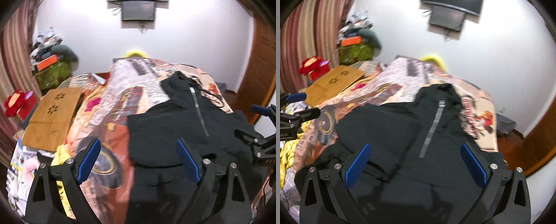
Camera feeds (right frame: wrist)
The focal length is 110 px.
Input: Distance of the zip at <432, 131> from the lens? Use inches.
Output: about 13.2 inches
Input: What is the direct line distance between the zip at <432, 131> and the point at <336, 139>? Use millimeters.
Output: about 303 millimeters
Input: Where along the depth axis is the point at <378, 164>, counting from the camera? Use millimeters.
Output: about 222 millimeters
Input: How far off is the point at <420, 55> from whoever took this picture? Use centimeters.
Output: about 131.6 centimeters
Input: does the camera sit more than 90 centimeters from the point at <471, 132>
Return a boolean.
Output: false
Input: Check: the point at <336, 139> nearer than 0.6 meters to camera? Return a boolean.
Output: true
